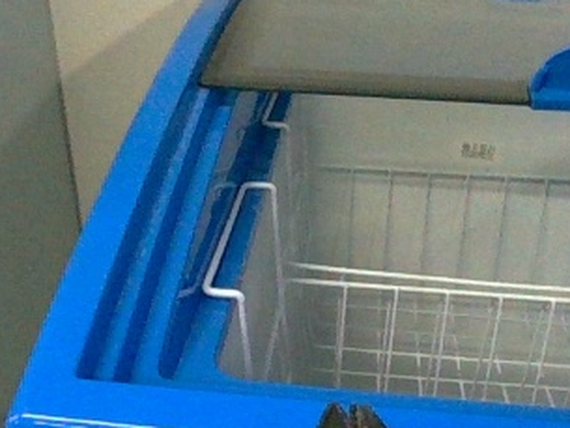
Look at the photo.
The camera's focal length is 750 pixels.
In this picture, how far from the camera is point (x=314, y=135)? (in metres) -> 0.773 meters.
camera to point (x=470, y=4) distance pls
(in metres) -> 0.649 meters.
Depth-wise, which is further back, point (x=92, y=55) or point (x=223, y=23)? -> Point (x=92, y=55).
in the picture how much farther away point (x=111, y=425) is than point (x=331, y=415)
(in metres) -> 0.170 meters.
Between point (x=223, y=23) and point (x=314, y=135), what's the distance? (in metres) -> 0.225 meters.
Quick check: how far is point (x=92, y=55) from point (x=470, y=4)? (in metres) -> 0.417 meters.
